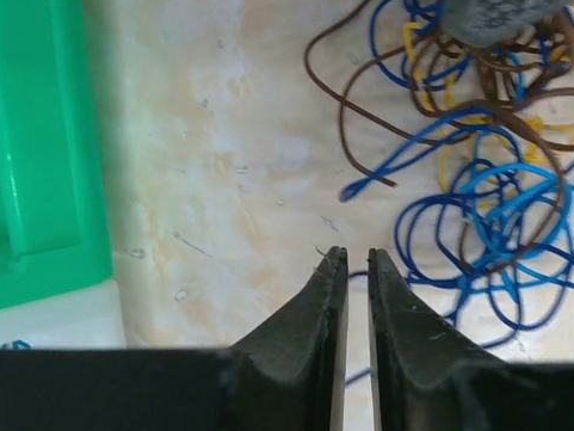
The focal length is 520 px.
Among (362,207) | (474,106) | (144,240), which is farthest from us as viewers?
(144,240)

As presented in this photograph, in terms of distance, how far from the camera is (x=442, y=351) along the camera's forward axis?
7.7cm

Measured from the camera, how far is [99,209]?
0.18 m

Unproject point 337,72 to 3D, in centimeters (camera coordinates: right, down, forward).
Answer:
(1.8, -5.1, 18.3)

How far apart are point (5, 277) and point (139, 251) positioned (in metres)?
0.06

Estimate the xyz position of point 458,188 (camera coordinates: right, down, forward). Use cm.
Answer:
(6.2, -1.0, 18.0)

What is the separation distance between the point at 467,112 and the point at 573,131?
0.04 metres

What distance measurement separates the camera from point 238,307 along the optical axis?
21.3 cm

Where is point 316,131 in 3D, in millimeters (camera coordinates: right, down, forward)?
(11, -31, 189)

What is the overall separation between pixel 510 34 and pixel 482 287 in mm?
128

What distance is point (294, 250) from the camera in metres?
0.20

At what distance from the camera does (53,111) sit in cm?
17.3

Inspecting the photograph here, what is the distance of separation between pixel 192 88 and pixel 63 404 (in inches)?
6.87

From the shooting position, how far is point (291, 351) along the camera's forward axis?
80 mm

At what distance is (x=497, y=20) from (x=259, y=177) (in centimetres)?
13.3

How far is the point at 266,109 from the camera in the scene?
192 millimetres

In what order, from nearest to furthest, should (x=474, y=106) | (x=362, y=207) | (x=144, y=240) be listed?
1. (x=474, y=106)
2. (x=362, y=207)
3. (x=144, y=240)

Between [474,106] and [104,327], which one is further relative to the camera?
[104,327]

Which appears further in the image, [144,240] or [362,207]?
[144,240]

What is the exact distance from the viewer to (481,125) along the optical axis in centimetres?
17.2

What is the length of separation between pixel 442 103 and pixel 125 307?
5.96 inches

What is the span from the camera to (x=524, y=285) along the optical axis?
0.18 metres
